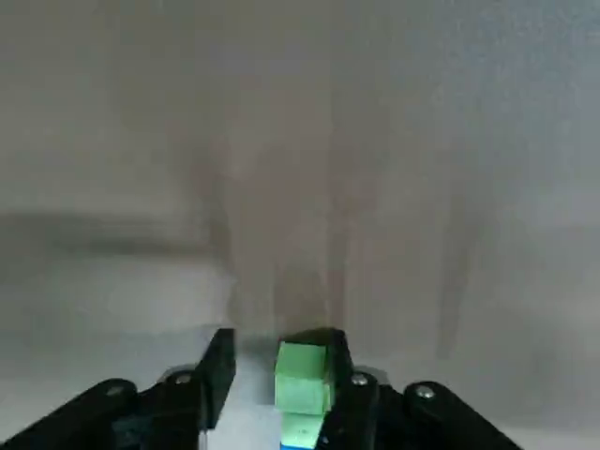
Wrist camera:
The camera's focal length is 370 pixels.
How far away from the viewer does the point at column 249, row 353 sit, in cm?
Roughly 16.0 cm.
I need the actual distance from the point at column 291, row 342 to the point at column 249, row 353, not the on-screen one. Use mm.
Roughly 20 mm.
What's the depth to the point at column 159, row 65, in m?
Roughly 0.124 m.
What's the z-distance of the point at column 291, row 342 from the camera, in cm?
Roughly 15.6 cm.
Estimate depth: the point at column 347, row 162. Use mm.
Roughly 128 mm.
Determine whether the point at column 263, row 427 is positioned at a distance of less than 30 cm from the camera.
Yes.
